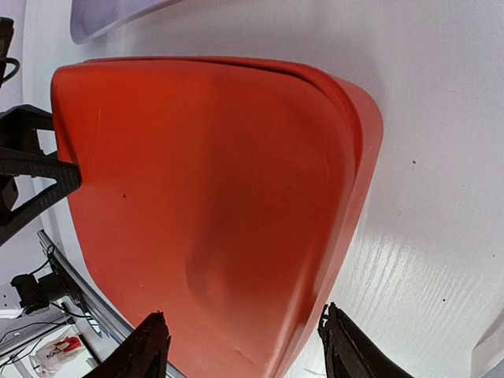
Input: Is the pale lilac tray at (95,17) further left than the gripper is? True or false?
Output: true
Input: how much further does the gripper need to advance to be level with the pale lilac tray at (95,17)
Measure in cm.
Output: about 20.2cm
Input: In the robot's wrist image, does the tool tip move up or down to aim at the pale lilac tray at (95,17)?
Output: up
